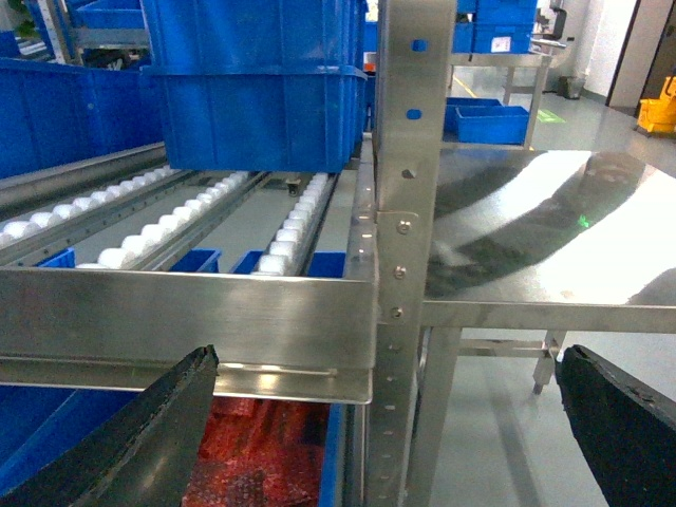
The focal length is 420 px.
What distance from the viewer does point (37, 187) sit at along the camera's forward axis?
585 mm

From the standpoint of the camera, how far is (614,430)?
0.08 meters

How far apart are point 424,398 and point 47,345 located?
439 mm

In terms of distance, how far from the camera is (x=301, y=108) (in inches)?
27.13

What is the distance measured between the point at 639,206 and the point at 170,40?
0.82 m

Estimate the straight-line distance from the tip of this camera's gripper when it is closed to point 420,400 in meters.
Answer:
0.52

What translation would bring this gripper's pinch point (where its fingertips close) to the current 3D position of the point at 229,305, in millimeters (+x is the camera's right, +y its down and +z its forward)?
(-84, 5, 176)

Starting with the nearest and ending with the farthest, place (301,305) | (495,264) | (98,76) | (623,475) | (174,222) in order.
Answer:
1. (623,475)
2. (301,305)
3. (174,222)
4. (495,264)
5. (98,76)

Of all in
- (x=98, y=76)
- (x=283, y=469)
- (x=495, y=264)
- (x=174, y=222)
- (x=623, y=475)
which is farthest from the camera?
(x=98, y=76)

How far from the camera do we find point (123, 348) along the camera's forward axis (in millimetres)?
298

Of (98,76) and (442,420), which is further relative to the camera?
(98,76)

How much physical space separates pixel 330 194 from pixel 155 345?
40.3cm

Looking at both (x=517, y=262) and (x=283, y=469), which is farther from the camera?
(x=283, y=469)

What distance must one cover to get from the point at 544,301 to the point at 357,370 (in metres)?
0.28

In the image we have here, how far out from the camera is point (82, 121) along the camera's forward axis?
2.456 ft

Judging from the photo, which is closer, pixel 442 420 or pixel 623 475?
pixel 623 475

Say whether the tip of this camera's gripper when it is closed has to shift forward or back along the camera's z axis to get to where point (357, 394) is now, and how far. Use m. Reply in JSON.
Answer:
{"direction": "forward", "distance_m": 0.204}

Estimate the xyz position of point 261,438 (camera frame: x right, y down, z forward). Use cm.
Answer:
(-15.0, 31.3, 75.6)

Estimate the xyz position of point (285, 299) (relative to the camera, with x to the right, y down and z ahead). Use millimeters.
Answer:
(-38, 23, 273)

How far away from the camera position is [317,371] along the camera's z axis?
30.1 cm

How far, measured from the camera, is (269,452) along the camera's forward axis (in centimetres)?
71.5

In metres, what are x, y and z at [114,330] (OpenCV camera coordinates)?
(-0.159, 0.046, 0.291)

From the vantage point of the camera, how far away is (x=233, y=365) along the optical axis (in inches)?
11.83

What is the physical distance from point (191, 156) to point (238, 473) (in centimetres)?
53.7

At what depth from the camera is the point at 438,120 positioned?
0.34 m

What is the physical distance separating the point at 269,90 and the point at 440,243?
1.213 ft

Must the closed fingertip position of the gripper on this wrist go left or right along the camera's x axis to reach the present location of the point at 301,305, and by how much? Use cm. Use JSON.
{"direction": "left", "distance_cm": 3.7}
